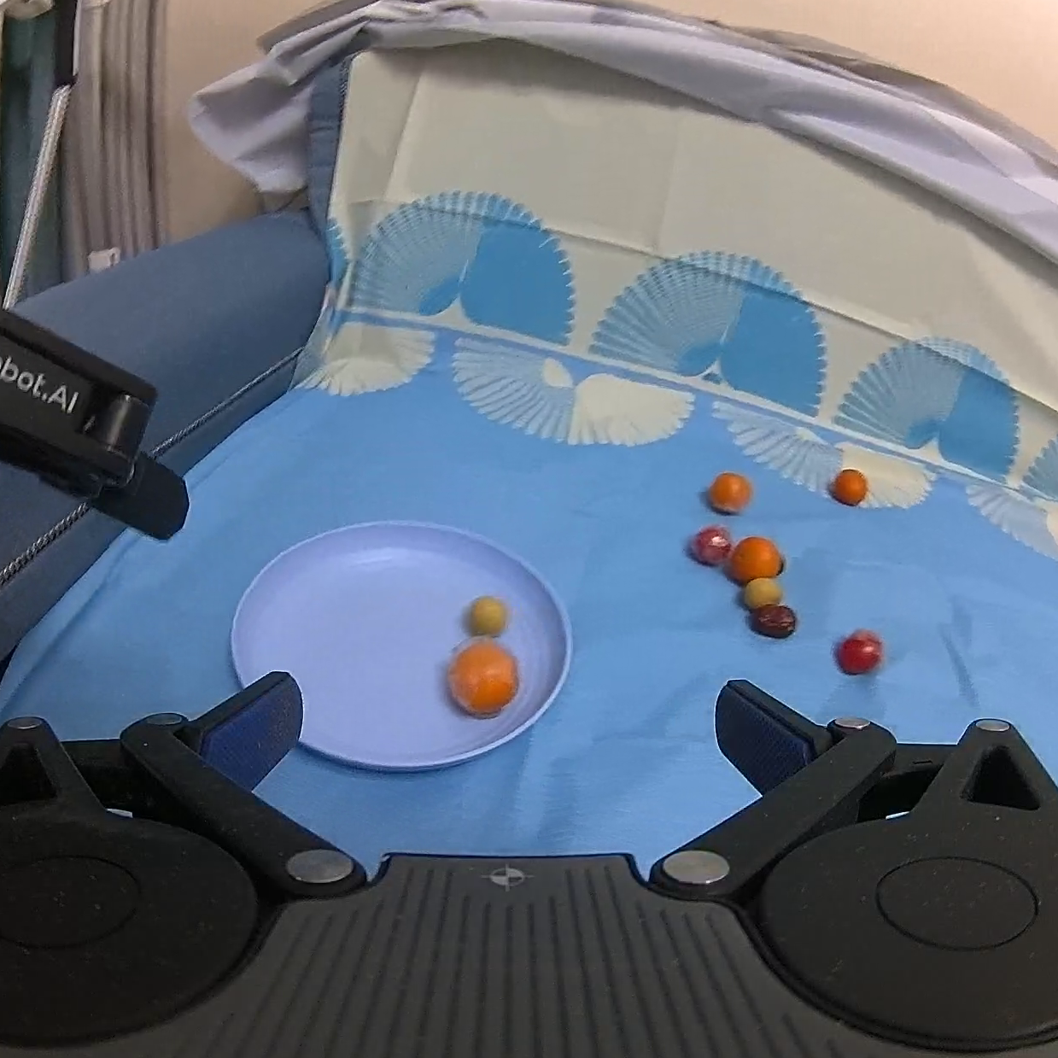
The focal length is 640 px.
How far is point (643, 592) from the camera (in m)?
0.448
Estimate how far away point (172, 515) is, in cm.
15.9
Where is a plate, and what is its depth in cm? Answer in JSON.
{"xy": [311, 607], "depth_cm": 39.0}
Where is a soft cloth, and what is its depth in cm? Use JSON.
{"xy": [600, 779], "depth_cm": 31.5}
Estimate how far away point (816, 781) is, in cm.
7.2
